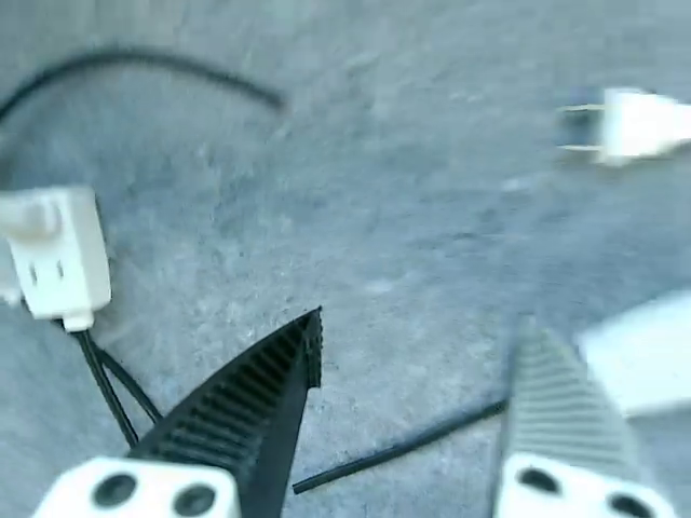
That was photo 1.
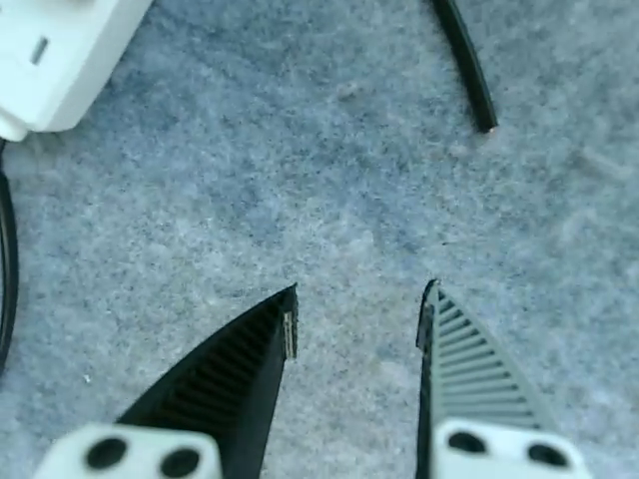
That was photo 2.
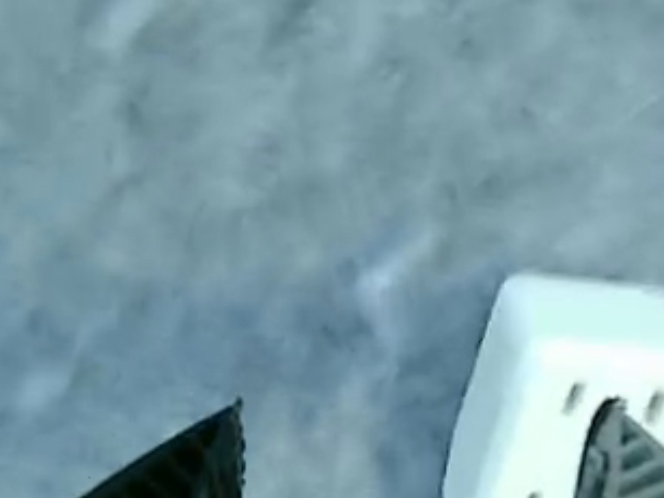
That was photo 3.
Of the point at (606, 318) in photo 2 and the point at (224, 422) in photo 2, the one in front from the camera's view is the point at (224, 422) in photo 2.
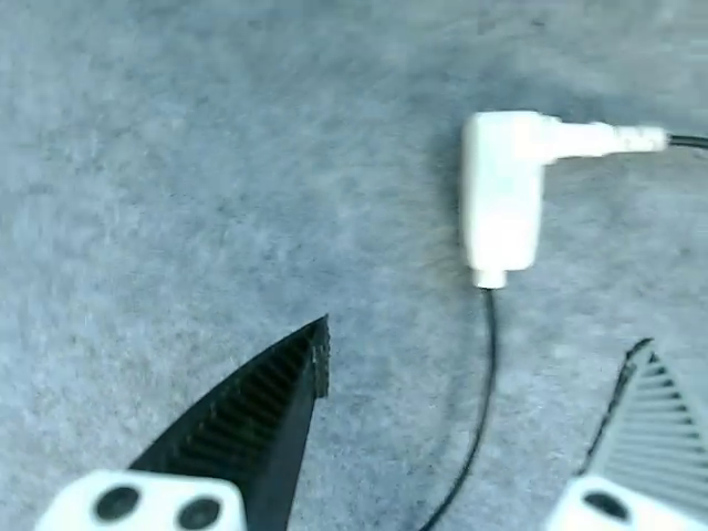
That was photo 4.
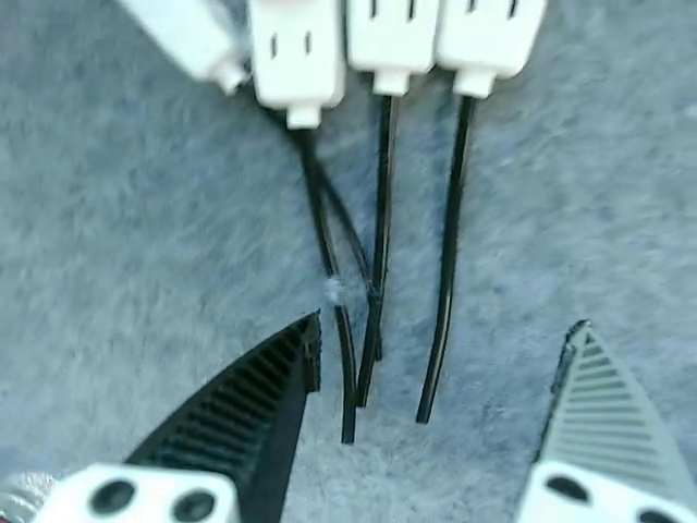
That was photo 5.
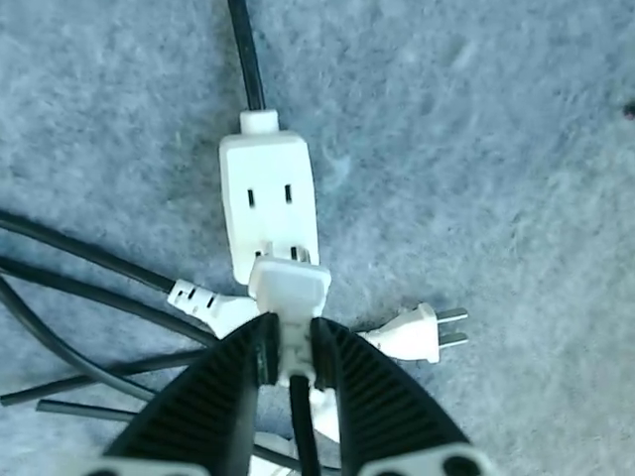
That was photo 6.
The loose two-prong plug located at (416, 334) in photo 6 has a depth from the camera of 17.6 cm.
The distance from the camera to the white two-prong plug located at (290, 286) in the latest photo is 12.9 cm.
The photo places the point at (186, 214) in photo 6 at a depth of 14.8 cm.
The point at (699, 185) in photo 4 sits 17.0 cm from the camera.
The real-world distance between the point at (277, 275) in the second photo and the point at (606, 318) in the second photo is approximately 11.0 cm.
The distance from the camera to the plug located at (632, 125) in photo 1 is 15.8 cm.
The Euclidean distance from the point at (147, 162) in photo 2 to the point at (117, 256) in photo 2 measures 3.3 cm.
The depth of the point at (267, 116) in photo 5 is 20.9 cm.
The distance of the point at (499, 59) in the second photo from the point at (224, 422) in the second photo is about 12.3 cm.
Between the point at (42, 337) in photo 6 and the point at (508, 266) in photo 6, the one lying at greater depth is the point at (508, 266) in photo 6.
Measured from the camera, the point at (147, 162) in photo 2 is 14.1 cm away.
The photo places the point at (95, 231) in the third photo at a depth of 14.1 cm.
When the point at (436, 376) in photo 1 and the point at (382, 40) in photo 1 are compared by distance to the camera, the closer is the point at (382, 40) in photo 1.
